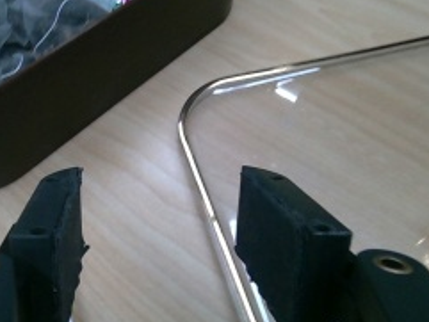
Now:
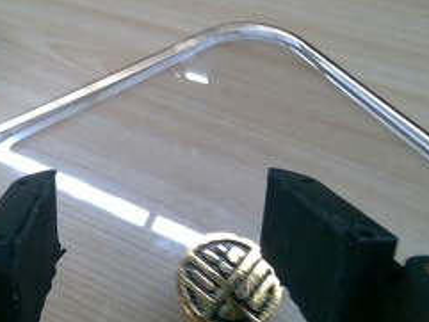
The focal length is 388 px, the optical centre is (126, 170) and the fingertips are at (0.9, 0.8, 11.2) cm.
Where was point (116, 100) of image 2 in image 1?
[385, 65]
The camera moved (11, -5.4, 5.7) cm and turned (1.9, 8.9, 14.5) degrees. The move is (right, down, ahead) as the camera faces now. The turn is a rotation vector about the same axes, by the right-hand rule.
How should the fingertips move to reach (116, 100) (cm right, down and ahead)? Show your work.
Match in image 1: (385, 65)
Lens distortion: small
Without the rotation = (385, 65) rotated by (-1.9, -8.9, -14.5) degrees = (275, 37)
Parallax in x = 275 − 116 = 159 px
Pixels from centre = 275 − 126 = 149 px
Depth = (focal length × move right − pixels from centre × move ahead) ÷ parallax = (388 × 11 − 149 × 5.7) ÷ 159 = (4268 − 849.3) ÷ 159 = 3418.7 ÷ 159 = 21.5 cm
Right of the camera = (x − centre x) × depth ÷ focal length = (116 − 126) × 21.5 ÷ 388 = -0.6 cm
Down from the camera = (y − centre y) × depth ÷ focal length = (100 − 170) × 21.5 ÷ 388 = -3.9 cm
From the fingertips = (right, down, depth) − fingertips = (-0.6, -3.9, 21.5) − (0.9, 0.8, 11.2) = (-1.5, -4.7, 10.3) cm
If I closed now, would that point be between the fingertips? no
